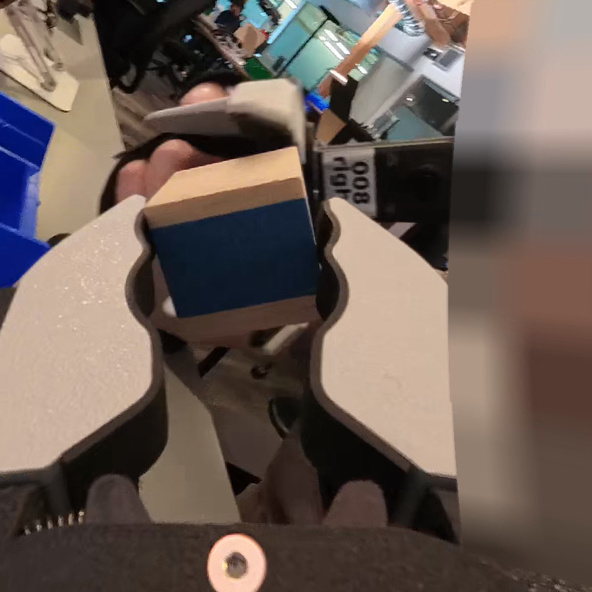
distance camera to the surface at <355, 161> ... 264 millimetres
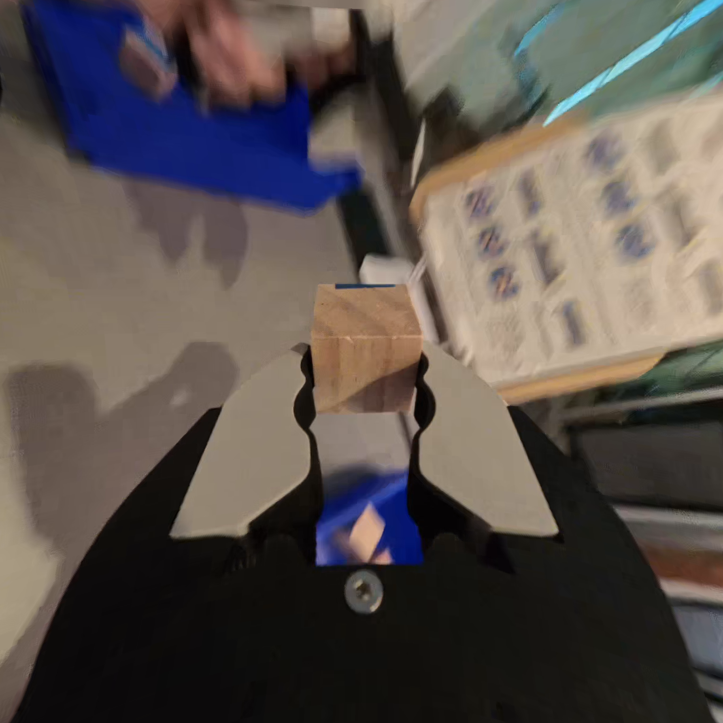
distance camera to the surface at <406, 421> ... 534 millimetres
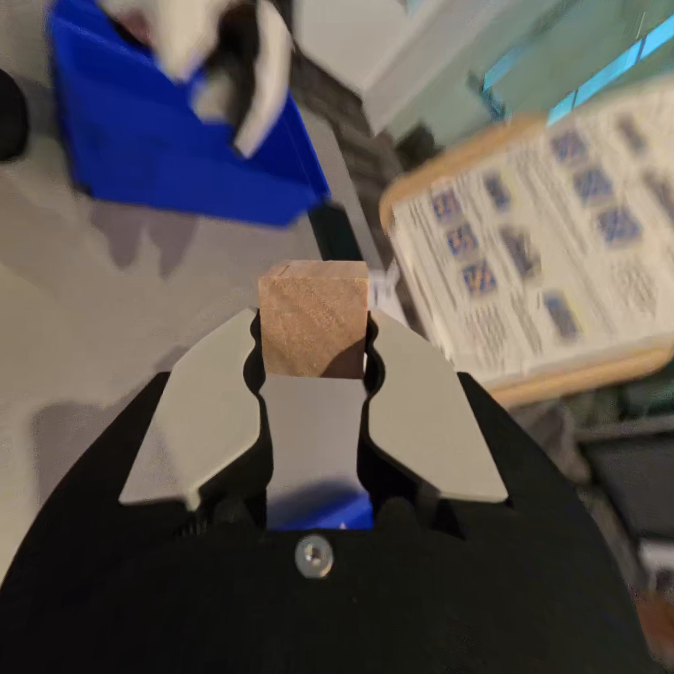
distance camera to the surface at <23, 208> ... 284 millimetres
